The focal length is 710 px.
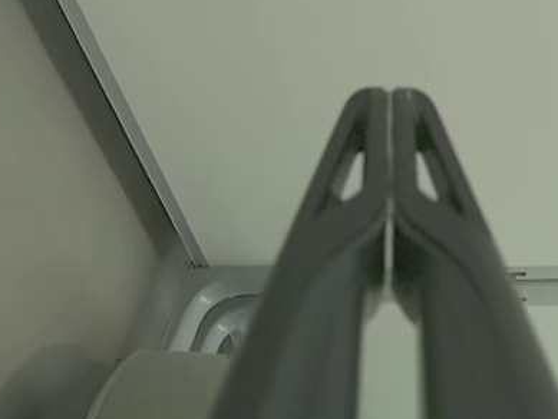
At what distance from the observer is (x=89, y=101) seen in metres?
0.871

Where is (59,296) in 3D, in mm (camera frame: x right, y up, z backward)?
(-239, -92, -840)

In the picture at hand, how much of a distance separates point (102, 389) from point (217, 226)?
0.894 ft

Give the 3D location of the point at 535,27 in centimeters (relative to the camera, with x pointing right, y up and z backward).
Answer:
(23.8, 16.5, -60.8)

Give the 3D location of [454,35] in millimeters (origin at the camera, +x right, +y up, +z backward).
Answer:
(166, 164, -636)

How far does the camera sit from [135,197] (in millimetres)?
980

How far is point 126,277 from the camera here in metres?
0.968

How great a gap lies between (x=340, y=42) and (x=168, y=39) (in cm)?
17.8

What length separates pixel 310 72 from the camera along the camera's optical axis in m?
0.707

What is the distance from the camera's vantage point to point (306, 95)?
0.733m

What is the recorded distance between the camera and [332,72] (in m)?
0.702

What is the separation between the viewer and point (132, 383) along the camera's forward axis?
0.719 metres

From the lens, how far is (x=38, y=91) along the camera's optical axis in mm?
786

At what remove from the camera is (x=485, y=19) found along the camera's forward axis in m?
0.613
